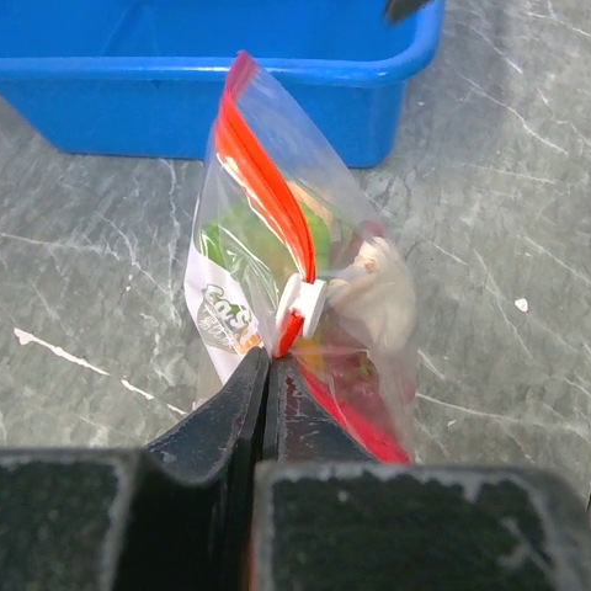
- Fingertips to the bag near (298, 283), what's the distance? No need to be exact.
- Something like 3 cm.
